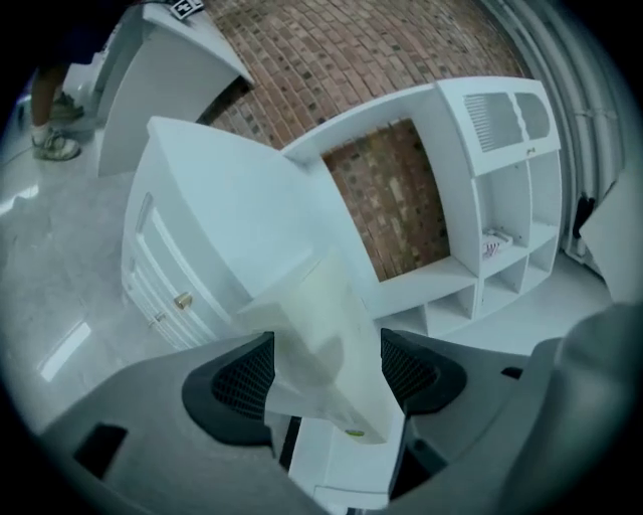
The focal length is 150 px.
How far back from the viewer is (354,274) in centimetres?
75.5

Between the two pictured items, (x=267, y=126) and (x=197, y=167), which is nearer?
(x=197, y=167)

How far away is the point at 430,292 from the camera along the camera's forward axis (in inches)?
22.25

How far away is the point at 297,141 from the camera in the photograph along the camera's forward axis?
367mm

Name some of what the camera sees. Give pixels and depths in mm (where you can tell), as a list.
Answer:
- brick wall [402,192]: 643 mm
- flat board [322,323]

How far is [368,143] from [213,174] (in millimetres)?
661

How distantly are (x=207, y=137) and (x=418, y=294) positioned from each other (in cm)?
79.6

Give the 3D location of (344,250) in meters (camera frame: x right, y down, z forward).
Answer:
(0.085, -0.030, 0.713)

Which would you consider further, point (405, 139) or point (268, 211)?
point (405, 139)

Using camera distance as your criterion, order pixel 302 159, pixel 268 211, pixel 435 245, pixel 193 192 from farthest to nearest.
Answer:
pixel 435 245 > pixel 302 159 > pixel 268 211 > pixel 193 192

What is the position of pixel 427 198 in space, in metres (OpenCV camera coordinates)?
(0.492, -0.286, 0.632)

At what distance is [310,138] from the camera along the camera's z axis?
36.7cm

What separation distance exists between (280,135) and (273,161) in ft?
1.44

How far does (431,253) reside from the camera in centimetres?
75.2

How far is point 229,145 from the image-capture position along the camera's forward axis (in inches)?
7.63

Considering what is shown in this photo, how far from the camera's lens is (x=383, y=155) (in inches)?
22.91

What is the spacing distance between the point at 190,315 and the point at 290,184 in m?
0.39

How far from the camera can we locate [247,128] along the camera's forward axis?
1.909 feet
